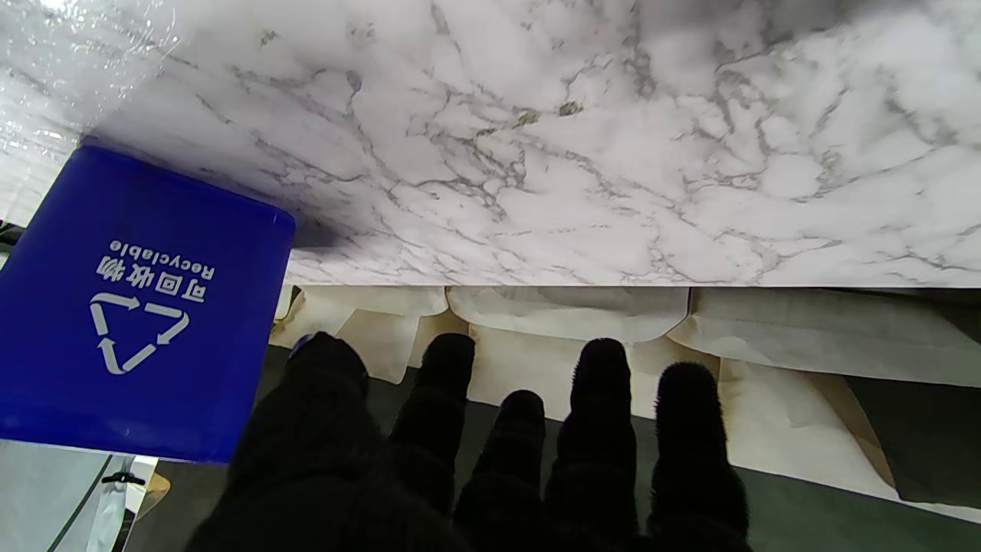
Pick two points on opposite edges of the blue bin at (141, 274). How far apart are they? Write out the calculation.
Real size ≈ 24.2 cm
Edges: (99, 449), (166, 171)
Apparent size = √((166 − 99)² + (449 − 171)²) = 286 px
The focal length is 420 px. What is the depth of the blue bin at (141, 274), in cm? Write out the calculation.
Depth = focal length × real size ÷ apparent size = 420 × 24.2 ÷ 286 = 35.5 cm
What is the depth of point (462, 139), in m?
0.268
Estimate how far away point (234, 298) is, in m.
0.392
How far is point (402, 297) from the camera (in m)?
0.843
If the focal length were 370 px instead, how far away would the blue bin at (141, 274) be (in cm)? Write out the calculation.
Depth = focal length × real size ÷ apparent size = 370 × 24.2 ÷ 286 = 31.3 cm
